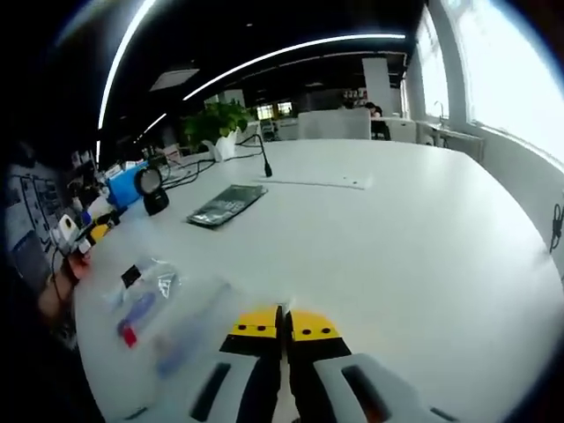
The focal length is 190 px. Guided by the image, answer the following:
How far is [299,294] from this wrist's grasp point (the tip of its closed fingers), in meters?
0.055

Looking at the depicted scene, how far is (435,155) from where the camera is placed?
1.702 feet

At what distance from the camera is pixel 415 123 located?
1926mm

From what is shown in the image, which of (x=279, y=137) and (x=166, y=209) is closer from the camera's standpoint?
(x=166, y=209)

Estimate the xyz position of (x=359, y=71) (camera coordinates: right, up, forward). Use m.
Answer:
(1.839, 4.071, 3.799)

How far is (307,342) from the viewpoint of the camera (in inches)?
2.64

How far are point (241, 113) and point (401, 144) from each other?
767mm

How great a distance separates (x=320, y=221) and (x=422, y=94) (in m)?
4.290

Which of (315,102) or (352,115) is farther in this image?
(315,102)

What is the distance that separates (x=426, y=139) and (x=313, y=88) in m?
3.924

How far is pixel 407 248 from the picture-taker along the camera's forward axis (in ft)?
0.659

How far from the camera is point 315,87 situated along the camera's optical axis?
14.104ft

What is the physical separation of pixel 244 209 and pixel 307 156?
367 millimetres

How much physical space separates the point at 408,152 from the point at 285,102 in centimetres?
516.2

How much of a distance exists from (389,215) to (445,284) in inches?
5.69

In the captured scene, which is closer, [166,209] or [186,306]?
[186,306]

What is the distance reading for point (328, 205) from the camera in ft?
1.043

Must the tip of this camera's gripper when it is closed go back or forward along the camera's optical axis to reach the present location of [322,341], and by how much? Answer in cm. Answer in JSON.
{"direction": "back", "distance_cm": 6.0}

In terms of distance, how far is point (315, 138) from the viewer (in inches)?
40.51

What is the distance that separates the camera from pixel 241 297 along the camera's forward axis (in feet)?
0.597

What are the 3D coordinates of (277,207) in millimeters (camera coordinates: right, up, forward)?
(-29, 18, 341)

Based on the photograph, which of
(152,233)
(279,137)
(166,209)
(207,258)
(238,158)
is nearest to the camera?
(207,258)

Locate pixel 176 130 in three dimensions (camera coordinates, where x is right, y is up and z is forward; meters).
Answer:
(-3.616, 2.686, 4.511)

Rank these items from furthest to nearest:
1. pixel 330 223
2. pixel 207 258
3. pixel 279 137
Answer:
pixel 279 137
pixel 330 223
pixel 207 258

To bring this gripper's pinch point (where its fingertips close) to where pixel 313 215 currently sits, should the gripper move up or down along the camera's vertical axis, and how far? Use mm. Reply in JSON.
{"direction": "up", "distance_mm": 58}

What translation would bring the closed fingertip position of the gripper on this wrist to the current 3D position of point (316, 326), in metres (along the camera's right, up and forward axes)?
(0.000, 0.002, -0.047)

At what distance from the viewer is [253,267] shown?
220 mm
